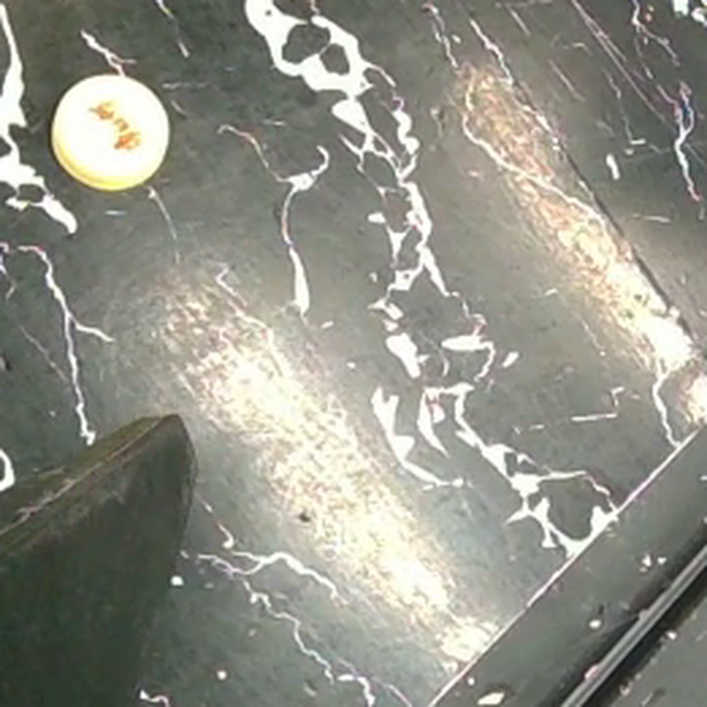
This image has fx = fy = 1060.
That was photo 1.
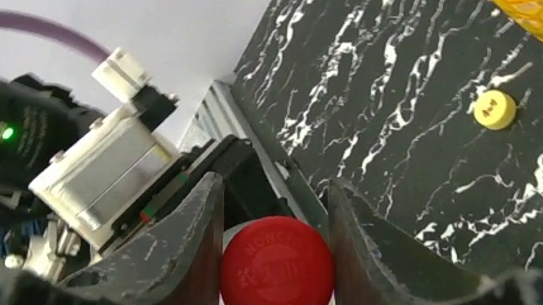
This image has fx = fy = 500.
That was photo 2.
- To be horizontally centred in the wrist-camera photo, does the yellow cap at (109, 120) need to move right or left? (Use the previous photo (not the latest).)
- Right
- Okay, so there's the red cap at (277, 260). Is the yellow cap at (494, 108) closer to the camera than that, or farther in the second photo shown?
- Farther
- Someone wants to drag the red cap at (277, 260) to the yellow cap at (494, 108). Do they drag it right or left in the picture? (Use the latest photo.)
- Right
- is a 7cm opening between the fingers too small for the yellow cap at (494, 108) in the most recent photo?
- No
